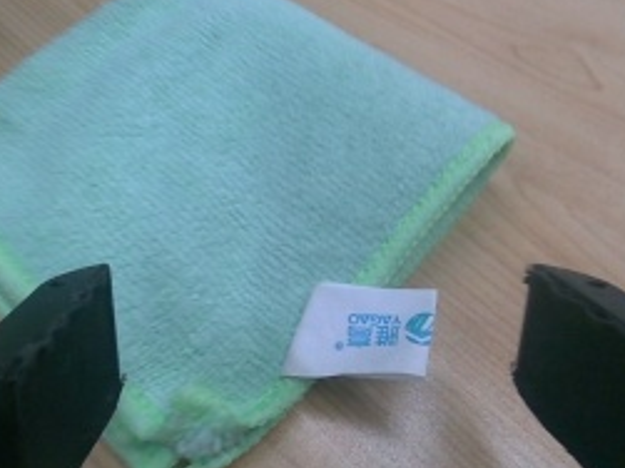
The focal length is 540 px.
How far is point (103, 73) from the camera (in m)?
0.159
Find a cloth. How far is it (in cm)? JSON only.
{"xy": [207, 148], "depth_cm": 14.5}
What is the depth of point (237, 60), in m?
0.154
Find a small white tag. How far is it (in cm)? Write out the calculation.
Pixel: (364, 332)
Endpoints: (297, 331), (432, 331)
Size in pixels = 432 - 297 = 135 px
Actual size ~ 2.9 cm
Distance from the camera = focal length * actual size / size in pixels = 540 * 2.9 / 135 = 11.6 cm
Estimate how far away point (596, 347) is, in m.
0.073
